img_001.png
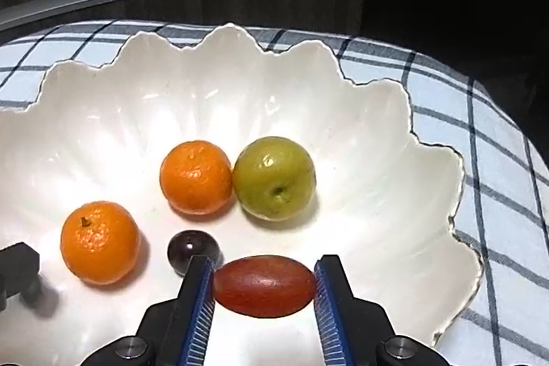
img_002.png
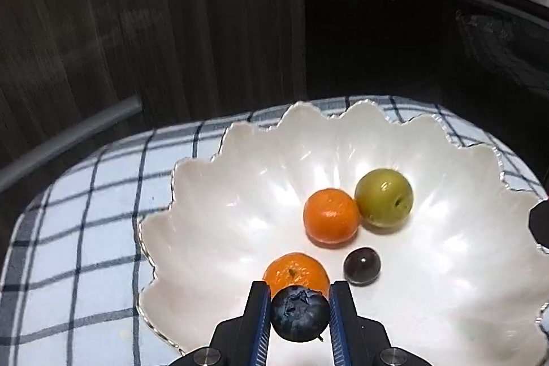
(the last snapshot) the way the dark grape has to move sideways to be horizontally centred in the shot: left.
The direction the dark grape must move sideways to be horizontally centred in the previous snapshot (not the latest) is right.
